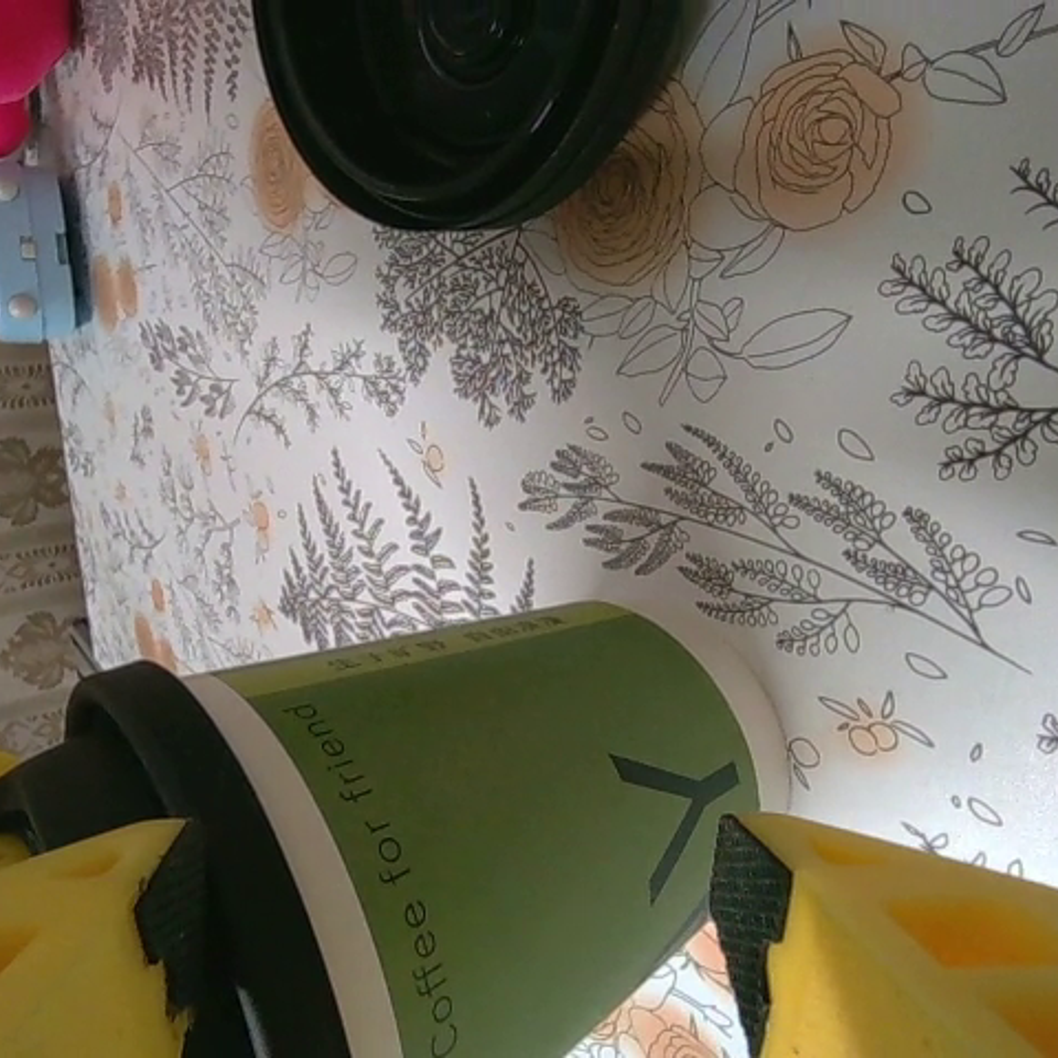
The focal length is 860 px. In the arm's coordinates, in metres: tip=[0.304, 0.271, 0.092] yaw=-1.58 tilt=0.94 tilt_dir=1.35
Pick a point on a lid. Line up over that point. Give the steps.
Lid: pixel (190, 750)
Spot straight below the gripper: (876, 653)
Error right in the image ≈ -0.027 m
Error up in the image ≈ 0.009 m (as if seen from straight overhead; perspective puts the point's pixel below the landing spot)
Image right, in the arm's axes = (cos(yaw), sin(yaw)) = (cos(-1.58), sin(-1.58)) = (-0.009, -1.000)
Image up, in the arm's axes = (-sin(yaw), cos(yaw)) = (1.000, -0.009)
Move = error right × image right + error up × image up = -0.027 × (-0.009, -1.000) + 0.009 × (1.000, -0.009) = (0.009, 0.027) m
Goal = tip + move = (0.304, 0.271) + (0.009, 0.027) = (0.313, 0.298) m
Length of the move = √(0.009² + 0.027²) = 0.028 m
Lined up before moving (within 0.02 m)? 0.028 ≥ 0.02, so no
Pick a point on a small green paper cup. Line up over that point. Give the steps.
Small green paper cup: pixel (519, 836)
Spot straight below the gripper: (876, 653)
Error right in the image ≈ -0.012 m
Error up in the image ≈ -0.011 m
Image right, in the arm's axes = (cos(yaw), sin(yaw)) = (cos(-1.58), sin(-1.58)) = (-0.009, -1.000)
Image up, in the arm's axes = (-sin(yaw), cos(yaw)) = (1.000, -0.009)
Move = error right × image right + error up × image up = -0.012 × (-0.009, -1.000) + (-0.011) × (1.000, -0.009) = (-0.011, 0.012) m
Goal = tip + move = (0.304, 0.271) + (-0.011, 0.012) = (0.293, 0.283) m
Length of the move = √((-0.011)² + 0.012²) = 0.016 m
Lined up before moving (within 0.02 m)? 0.016 < 0.02, so yes
